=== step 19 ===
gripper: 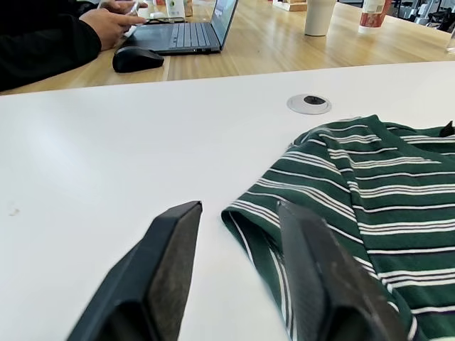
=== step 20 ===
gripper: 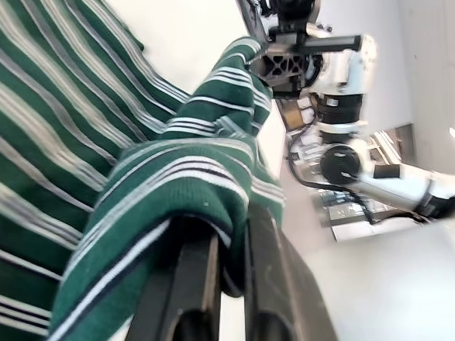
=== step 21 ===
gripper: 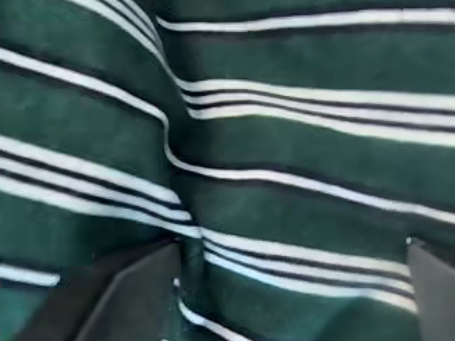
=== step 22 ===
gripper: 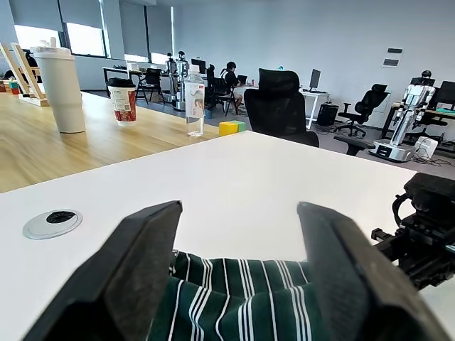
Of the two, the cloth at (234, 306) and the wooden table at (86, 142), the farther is the wooden table.
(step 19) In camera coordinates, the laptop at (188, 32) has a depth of 21.6 in.
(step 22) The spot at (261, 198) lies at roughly 14.6 in from the camera.
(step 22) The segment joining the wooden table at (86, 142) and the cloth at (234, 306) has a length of 20.8 in.
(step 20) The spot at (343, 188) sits 14.7 in from the camera.
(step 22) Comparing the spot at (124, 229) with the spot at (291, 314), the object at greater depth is the spot at (291, 314).
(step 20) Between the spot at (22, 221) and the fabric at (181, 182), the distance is 4.1 in.
